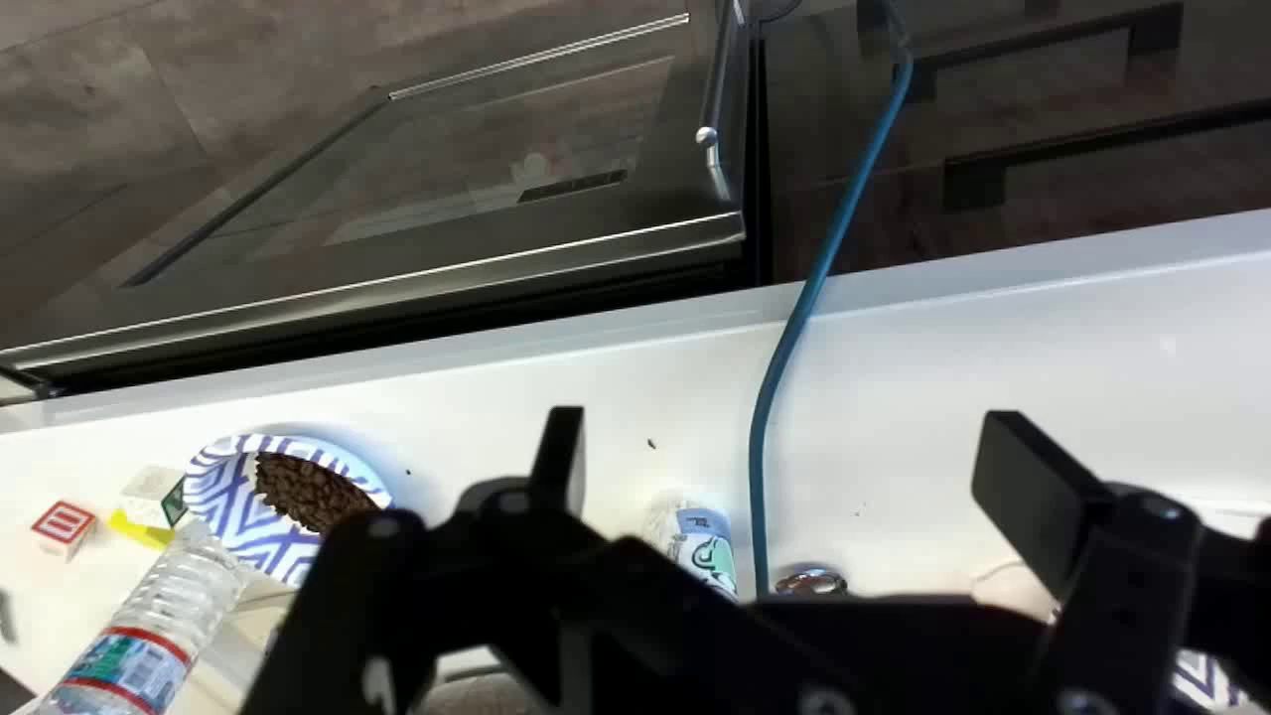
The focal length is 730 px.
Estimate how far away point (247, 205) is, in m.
0.836
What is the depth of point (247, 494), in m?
0.514
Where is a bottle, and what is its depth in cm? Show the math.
Position in the image: (150, 631)
Opposite edges: (115, 612), (190, 672)
Size in pixels = sqrt((190 - 115)^2 + (672 - 612)^2) = 96 px
Actual size ≈ 6.3 cm
Distance = focal length * actual size / size in pixels = 730 * 6.3 / 96 = 47.9 cm
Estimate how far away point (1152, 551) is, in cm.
10.2
